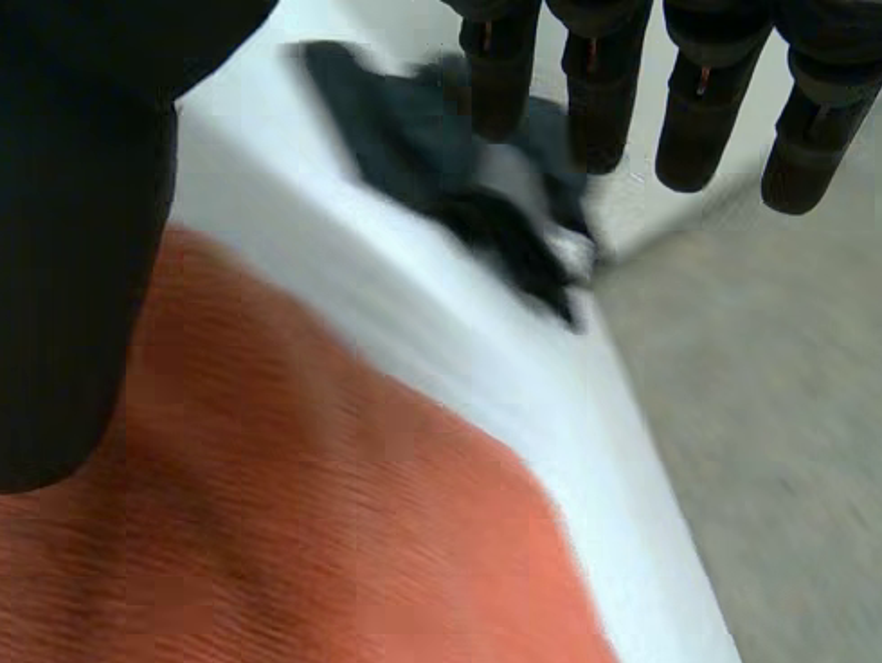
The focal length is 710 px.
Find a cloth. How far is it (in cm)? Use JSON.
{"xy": [405, 127], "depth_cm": 45.8}
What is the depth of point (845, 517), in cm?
62.5
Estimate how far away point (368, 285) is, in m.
0.36
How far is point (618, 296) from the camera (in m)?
0.88
